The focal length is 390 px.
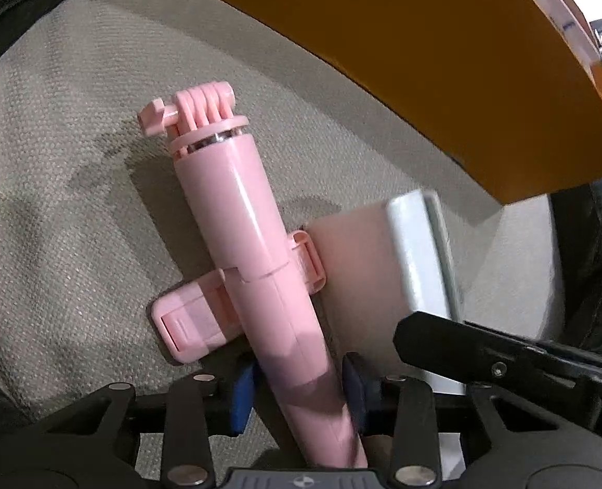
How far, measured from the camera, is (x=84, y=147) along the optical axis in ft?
0.39

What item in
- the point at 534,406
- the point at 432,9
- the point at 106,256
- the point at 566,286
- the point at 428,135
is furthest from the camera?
the point at 566,286

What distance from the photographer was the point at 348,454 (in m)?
0.12

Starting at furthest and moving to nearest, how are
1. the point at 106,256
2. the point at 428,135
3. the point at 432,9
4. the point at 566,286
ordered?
the point at 566,286, the point at 428,135, the point at 432,9, the point at 106,256

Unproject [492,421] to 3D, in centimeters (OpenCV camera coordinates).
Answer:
(3.9, 3.5, 6.6)

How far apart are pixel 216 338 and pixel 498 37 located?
0.17 m

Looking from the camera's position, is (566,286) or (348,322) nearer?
(348,322)

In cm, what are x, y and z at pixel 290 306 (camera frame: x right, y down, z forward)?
(-0.3, 1.7, 10.8)

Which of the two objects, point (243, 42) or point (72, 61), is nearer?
point (72, 61)

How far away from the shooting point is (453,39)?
0.498 feet

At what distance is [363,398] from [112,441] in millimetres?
61

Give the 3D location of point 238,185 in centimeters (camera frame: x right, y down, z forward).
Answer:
(-1.6, -1.6, 10.3)

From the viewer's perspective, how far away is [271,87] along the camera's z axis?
164 millimetres

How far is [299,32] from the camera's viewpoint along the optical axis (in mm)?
173

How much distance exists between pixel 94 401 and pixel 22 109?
0.11 metres

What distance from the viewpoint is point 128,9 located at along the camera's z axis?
13.7 cm

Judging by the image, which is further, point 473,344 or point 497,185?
point 497,185

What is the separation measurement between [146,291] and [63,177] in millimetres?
49

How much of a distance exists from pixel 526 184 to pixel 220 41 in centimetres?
19.7

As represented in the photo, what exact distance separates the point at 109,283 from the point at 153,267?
0.053 feet

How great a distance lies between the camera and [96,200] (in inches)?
4.63

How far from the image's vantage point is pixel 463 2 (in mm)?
132

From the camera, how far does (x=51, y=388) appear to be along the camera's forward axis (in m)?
0.10
